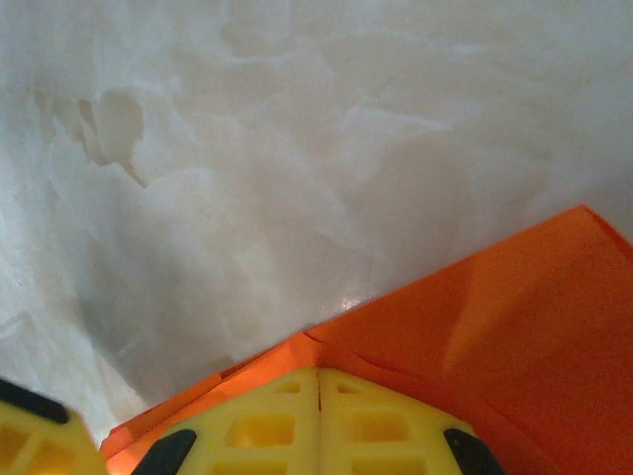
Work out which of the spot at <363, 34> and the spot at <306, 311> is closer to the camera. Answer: spot at <363, 34>
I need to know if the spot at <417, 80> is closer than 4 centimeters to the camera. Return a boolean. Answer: False
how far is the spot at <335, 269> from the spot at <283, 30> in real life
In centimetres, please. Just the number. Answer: 5.3
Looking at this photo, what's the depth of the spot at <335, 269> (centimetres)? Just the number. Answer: 8.6
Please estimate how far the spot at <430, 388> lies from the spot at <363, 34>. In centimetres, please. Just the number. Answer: 6.9
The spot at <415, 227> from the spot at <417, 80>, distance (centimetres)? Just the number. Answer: 2.6
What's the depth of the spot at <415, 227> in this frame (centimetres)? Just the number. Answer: 7.4
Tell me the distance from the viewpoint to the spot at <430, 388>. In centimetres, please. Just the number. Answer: 7.6
